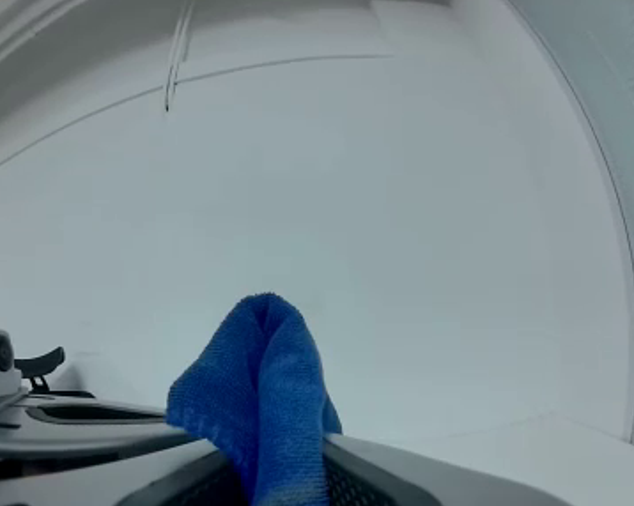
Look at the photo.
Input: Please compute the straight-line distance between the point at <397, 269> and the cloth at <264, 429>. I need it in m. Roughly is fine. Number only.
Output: 0.76
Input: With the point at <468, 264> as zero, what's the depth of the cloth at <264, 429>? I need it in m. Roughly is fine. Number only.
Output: -0.71
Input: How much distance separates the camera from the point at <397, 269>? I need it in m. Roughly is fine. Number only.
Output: 0.79
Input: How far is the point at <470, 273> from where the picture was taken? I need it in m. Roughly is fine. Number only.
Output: 0.78
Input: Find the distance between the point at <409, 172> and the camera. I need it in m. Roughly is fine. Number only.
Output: 0.87
